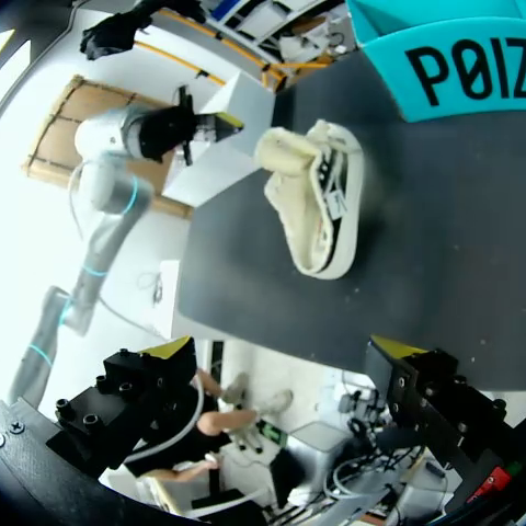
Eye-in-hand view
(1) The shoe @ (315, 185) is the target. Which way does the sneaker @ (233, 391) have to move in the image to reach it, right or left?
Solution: right
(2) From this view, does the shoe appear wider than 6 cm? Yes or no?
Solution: yes
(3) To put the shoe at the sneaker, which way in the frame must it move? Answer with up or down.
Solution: down
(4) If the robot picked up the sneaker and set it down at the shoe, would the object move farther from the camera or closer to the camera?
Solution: closer
